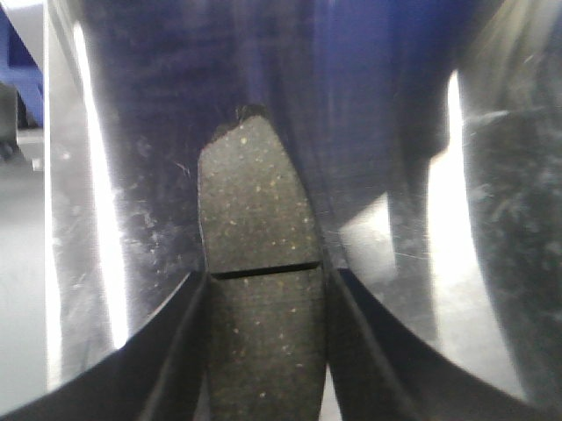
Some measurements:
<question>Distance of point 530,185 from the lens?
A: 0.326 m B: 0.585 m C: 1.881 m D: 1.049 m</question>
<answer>A</answer>
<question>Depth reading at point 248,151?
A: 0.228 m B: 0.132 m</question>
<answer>B</answer>
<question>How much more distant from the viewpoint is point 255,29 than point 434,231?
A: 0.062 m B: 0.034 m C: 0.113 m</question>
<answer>A</answer>
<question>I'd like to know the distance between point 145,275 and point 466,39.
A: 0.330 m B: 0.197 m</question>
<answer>A</answer>
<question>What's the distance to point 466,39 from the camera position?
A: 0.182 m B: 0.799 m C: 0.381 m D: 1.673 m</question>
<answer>C</answer>
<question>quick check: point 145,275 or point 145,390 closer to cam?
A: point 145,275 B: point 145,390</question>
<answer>B</answer>
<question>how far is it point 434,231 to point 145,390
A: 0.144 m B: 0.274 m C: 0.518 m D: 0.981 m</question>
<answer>B</answer>
